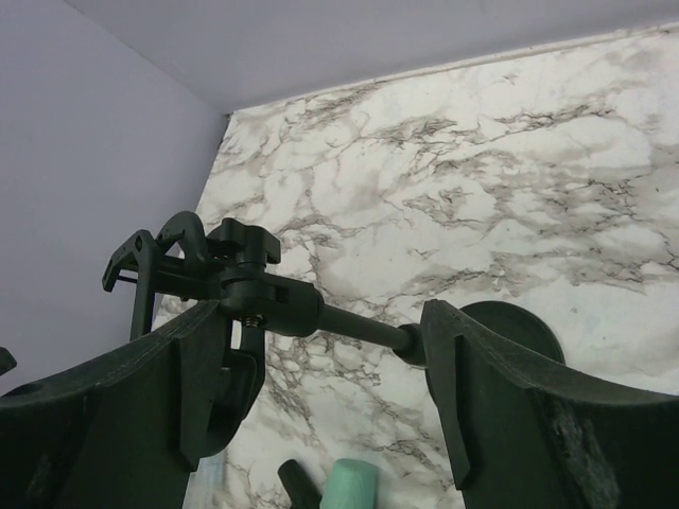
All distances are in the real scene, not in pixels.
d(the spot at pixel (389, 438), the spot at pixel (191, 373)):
30.3 cm
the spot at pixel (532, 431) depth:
6.9 cm
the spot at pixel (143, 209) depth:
67.6 cm
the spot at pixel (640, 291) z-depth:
29.8 cm
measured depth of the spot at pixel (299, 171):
57.0 cm
